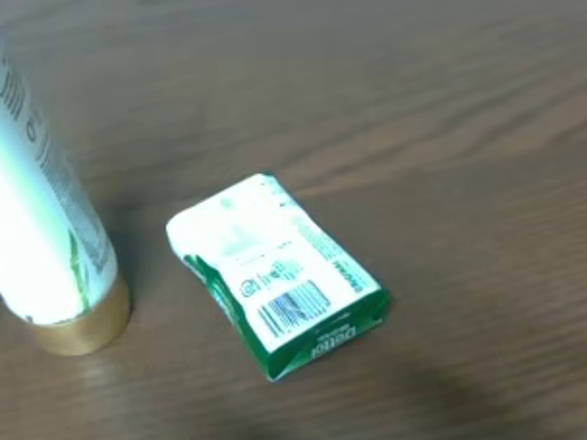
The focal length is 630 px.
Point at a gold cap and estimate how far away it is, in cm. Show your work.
Pixel: (78, 336)
Opposite edges: (45, 349), (128, 300)
Span in pixels = √((128 - 45)² + (349 - 300)²) = 96 px
True span ≈ 4.0 cm
Depth = focal length × true span / span in pixels = 630 × 4.0 / 96 = 26.2 cm
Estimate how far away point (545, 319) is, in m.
0.25
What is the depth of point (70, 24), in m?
0.47
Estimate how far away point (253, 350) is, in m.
0.24
